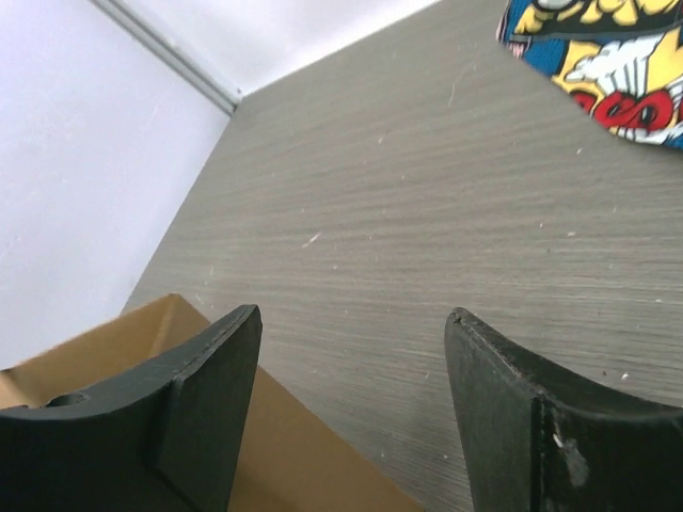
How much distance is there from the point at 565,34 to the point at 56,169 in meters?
0.76

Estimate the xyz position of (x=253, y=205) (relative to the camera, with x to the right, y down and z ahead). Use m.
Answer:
(-0.114, -0.066, 0.608)

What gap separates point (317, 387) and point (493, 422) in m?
0.27

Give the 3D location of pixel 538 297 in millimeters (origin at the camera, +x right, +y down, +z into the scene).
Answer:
(115, 24, 265)

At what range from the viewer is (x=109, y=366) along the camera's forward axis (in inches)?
5.29

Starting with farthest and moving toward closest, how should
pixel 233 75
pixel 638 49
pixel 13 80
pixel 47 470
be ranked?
pixel 233 75 → pixel 13 80 → pixel 638 49 → pixel 47 470

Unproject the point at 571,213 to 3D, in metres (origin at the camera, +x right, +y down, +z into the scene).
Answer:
(0.142, -0.026, 0.278)

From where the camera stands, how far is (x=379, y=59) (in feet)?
1.89

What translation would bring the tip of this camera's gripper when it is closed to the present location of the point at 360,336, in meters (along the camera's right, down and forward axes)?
(0.012, 0.041, 0.200)

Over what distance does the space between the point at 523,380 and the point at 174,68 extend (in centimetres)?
94.6

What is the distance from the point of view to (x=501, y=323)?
0.897 ft

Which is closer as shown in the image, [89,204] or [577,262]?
[577,262]

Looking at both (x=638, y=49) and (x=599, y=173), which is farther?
(x=638, y=49)

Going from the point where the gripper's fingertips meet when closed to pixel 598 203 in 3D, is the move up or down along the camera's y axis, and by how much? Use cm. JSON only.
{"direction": "up", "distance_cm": 5.1}

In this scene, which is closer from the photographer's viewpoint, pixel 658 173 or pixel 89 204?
pixel 658 173

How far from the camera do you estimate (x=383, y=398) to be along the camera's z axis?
0.30 metres

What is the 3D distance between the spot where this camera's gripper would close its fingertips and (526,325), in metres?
0.15

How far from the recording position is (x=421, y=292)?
0.33 meters

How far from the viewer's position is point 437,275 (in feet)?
1.08

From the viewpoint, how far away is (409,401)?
0.29m

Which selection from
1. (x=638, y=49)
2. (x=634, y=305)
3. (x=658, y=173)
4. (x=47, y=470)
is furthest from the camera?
(x=638, y=49)

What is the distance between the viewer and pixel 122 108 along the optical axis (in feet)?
2.70

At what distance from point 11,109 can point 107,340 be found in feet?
2.53

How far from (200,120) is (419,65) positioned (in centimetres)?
55.6

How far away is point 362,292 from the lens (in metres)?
0.37

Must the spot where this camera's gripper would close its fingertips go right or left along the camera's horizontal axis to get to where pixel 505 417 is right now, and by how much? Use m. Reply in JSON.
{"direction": "right", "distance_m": 0.030}

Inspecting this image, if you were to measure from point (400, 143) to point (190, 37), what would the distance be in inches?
23.37
